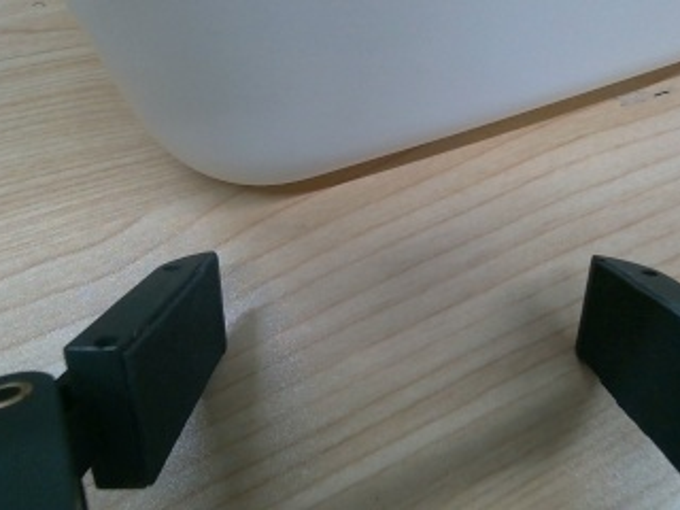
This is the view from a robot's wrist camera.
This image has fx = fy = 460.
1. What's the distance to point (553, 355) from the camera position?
10.0 cm
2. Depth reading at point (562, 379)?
9.8 cm
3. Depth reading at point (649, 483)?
8.8 cm
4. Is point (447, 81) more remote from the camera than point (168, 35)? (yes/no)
yes
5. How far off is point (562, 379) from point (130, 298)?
8.7 cm
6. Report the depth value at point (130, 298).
7.4 cm
